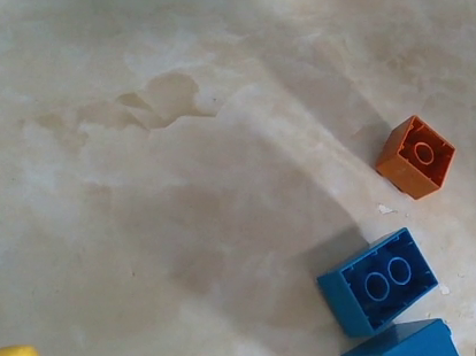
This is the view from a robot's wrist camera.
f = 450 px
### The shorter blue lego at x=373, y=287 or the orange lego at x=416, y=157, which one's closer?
Pretty sure it's the shorter blue lego.

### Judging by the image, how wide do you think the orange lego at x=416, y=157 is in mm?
Approximately 38 millimetres.

